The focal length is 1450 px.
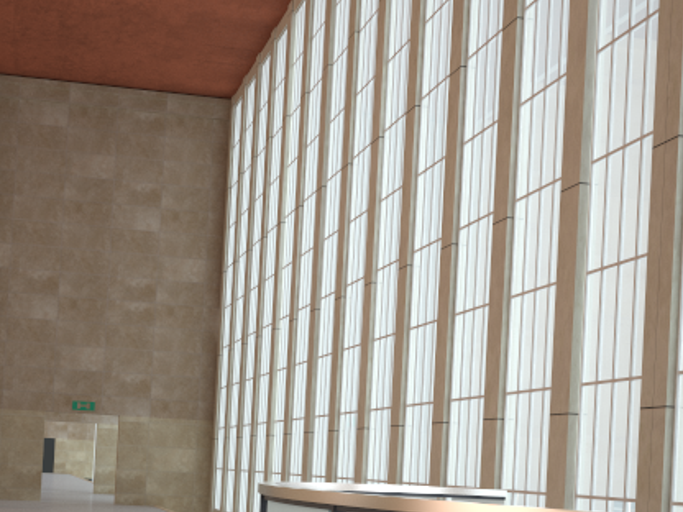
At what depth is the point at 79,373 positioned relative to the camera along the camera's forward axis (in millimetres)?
59965

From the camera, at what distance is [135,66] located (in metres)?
58.6

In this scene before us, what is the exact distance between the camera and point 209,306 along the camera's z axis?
61524mm

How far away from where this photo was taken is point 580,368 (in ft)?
71.9

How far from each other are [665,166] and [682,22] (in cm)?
185

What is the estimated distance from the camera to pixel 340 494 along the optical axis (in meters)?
9.17

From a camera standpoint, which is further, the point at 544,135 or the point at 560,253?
the point at 544,135

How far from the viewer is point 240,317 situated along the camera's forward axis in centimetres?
5628

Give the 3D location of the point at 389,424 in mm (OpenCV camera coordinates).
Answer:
(1097, 3804, 32730)

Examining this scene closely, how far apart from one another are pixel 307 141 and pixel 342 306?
8719mm

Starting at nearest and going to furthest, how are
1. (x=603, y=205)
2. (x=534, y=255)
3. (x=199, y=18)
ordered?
1. (x=603, y=205)
2. (x=534, y=255)
3. (x=199, y=18)

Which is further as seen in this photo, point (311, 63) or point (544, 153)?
point (311, 63)

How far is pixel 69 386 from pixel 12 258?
5.70m

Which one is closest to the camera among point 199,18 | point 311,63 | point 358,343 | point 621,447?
point 621,447

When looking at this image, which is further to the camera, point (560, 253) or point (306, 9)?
point (306, 9)

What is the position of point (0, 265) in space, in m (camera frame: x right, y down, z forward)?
(-13.90, 0.41, 59.84)

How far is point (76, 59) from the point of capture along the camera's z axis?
191 ft

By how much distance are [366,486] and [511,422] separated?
29.0ft

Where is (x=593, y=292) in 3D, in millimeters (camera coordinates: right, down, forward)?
(3751, 555, 21702)

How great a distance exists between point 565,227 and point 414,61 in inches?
431

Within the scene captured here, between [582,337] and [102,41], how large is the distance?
3687 cm

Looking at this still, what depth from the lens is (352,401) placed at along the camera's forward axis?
120 ft

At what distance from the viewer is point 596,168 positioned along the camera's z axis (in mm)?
22072
